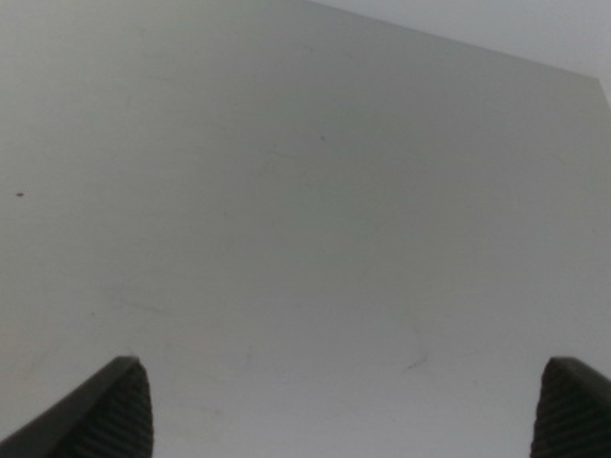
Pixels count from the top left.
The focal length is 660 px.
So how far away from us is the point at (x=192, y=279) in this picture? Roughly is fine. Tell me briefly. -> The z-distance from the camera to the point at (x=192, y=279) is 33 cm.
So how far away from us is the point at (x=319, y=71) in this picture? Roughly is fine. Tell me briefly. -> The z-distance from the camera to the point at (x=319, y=71) is 52 cm.
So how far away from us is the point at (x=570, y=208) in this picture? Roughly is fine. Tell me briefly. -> The z-distance from the camera to the point at (x=570, y=208) is 46 cm.
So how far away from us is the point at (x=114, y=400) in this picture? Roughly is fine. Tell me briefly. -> The z-distance from the camera to the point at (x=114, y=400) is 10 cm.
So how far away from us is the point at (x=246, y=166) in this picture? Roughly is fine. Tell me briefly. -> The z-distance from the camera to the point at (x=246, y=166) is 41 cm.
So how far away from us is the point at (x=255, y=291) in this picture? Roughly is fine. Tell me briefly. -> The z-distance from the camera to the point at (x=255, y=291) is 33 cm.
